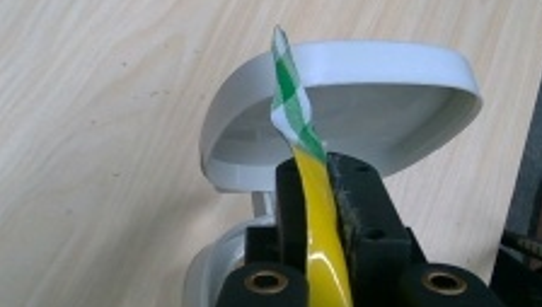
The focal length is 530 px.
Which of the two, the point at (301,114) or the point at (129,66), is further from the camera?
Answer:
the point at (129,66)
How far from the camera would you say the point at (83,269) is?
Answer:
25.7 cm
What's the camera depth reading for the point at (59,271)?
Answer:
25.3 cm
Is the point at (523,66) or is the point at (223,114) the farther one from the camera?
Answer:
the point at (523,66)
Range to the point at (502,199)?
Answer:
34.3 cm
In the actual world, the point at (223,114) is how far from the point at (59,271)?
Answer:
16.4 cm
